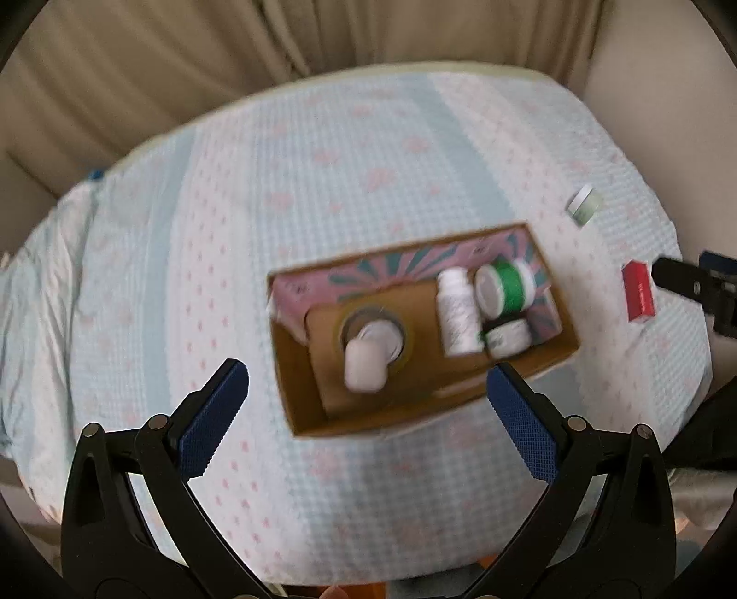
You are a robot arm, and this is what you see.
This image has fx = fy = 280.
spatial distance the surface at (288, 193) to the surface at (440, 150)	10 inches
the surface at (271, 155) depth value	17 inches
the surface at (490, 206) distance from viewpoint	15 inches
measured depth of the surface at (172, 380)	12 inches
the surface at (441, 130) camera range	17 inches
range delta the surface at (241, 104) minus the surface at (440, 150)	5 inches
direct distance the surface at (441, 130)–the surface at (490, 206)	7 inches
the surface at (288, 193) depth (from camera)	16 inches
